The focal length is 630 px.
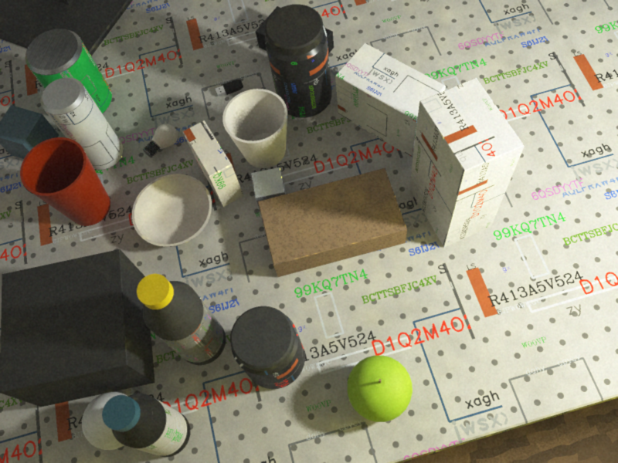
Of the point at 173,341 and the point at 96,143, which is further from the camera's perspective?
the point at 96,143

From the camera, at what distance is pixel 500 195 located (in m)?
0.678

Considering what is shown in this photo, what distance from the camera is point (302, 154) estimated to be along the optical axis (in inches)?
32.31

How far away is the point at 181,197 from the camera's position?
0.804 m

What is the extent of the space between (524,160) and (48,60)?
2.002 feet

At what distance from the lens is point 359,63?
77.1cm

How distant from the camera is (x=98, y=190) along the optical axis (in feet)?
2.511

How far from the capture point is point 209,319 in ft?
2.137

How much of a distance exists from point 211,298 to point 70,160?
0.244m

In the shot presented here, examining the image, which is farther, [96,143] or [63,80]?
[96,143]

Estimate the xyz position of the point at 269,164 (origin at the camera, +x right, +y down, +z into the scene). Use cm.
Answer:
(-5.1, -8.6, 80.8)

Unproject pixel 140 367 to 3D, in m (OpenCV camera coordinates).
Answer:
(-0.180, 0.146, 0.671)

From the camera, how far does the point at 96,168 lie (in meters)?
0.832

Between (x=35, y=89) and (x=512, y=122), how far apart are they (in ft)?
2.202

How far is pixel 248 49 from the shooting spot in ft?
2.965

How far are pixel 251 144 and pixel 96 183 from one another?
194 millimetres

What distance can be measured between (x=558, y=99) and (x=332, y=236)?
0.363 meters

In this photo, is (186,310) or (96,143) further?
(96,143)

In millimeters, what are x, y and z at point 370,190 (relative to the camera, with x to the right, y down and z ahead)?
(73, -49, 744)

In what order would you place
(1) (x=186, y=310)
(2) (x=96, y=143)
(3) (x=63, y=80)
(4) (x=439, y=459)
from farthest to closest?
(4) (x=439, y=459) → (2) (x=96, y=143) → (3) (x=63, y=80) → (1) (x=186, y=310)

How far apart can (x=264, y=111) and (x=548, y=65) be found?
39.0 cm

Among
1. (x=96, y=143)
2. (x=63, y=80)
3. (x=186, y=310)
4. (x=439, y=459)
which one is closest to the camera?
(x=186, y=310)

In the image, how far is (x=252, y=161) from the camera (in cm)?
80.2
